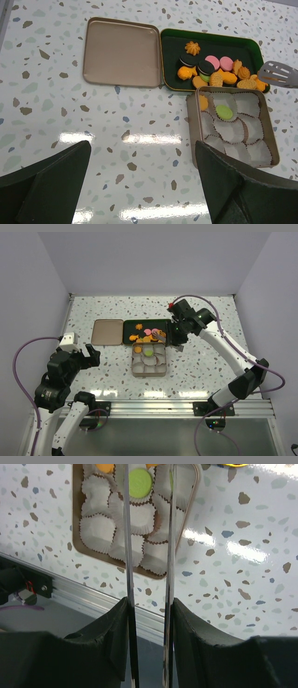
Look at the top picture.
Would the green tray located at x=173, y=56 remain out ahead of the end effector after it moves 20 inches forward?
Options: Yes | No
No
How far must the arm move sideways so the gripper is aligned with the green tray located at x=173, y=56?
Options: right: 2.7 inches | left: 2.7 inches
right: 2.7 inches
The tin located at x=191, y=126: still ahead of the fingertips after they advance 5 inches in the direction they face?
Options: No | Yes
Yes
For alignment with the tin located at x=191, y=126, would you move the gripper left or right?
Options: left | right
right
